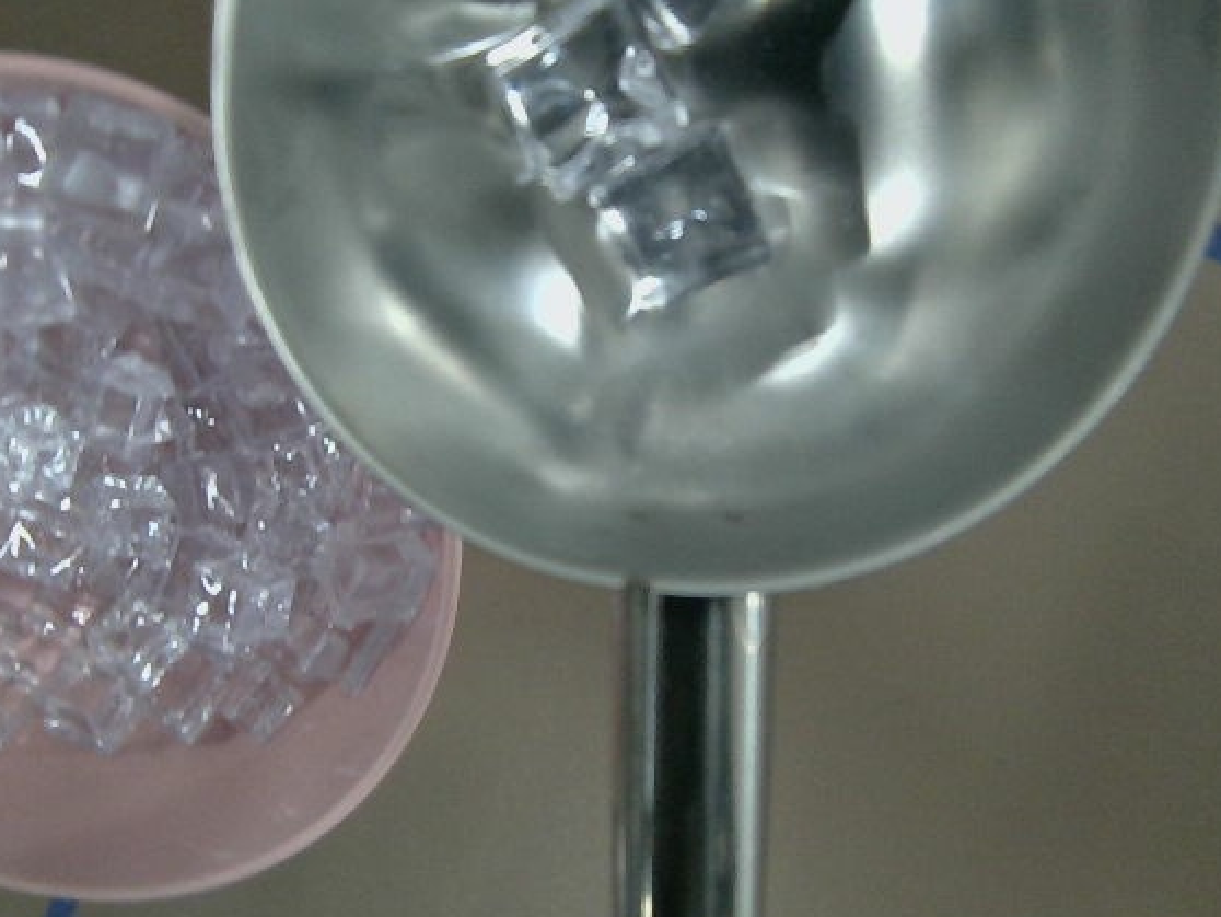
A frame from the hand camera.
Q: The ice @ (681, 222) width (m)? Leave out the unit.
A: 0.019
